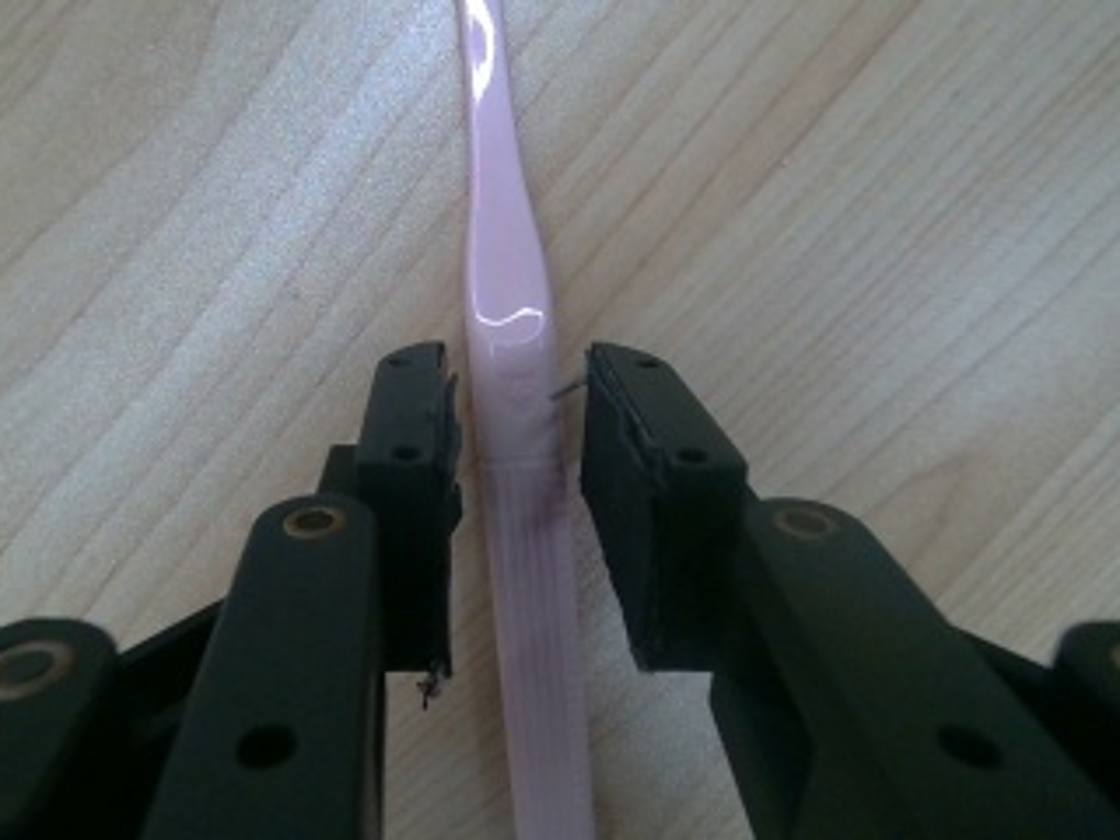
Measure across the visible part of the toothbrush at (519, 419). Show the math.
Real size ≈ 1.1 cm
Edge pixels: (477, 423), (557, 416)
Size in the image = sqrt((557 - 477)^2 + (423 - 416)^2) = 80 px
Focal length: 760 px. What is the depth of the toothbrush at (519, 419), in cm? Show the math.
Depth = focal length * real size / size in the image = 760 * 1.1 / 80 = 10.5 cm
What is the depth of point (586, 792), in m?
0.122
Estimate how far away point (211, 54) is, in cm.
10.6
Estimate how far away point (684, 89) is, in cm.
11.0
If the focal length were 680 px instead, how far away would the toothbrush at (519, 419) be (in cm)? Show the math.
Depth = focal length * real size / size in the image = 680 * 1.1 / 80 = 9.4 cm
